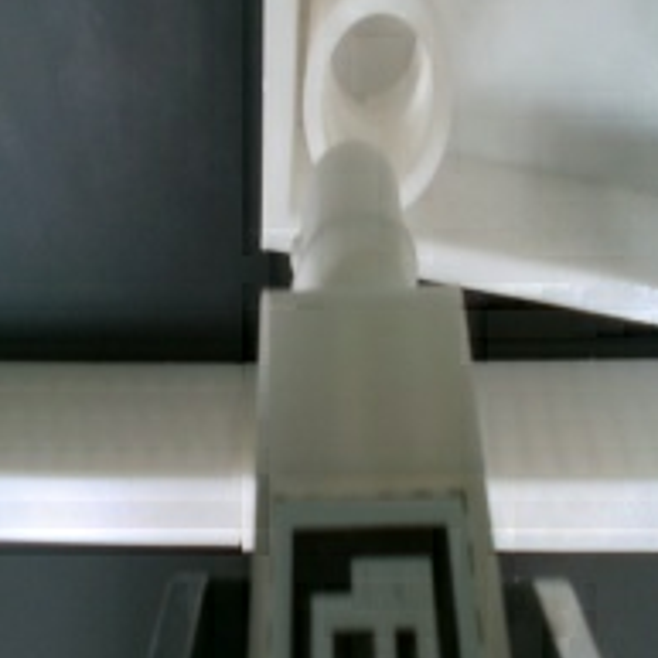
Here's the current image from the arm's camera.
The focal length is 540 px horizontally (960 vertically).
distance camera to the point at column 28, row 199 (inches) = 6.7
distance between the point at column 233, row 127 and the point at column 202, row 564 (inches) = 5.1
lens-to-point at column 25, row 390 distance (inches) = 7.5
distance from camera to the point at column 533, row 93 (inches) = 5.8
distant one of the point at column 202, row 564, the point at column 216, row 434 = point at column 202, row 564
